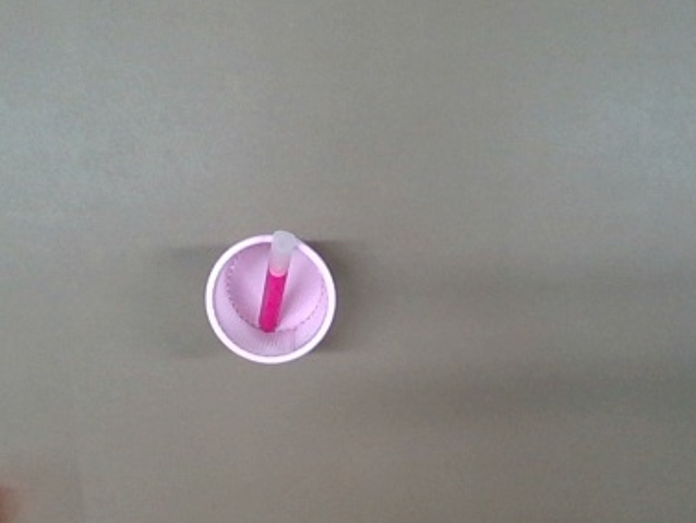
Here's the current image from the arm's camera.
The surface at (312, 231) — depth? 59.4 centimeters
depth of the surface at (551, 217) 60.6 centimeters
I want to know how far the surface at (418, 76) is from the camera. 58.9 centimeters
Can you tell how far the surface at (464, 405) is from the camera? 61.5 centimeters
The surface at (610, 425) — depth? 62.5 centimeters
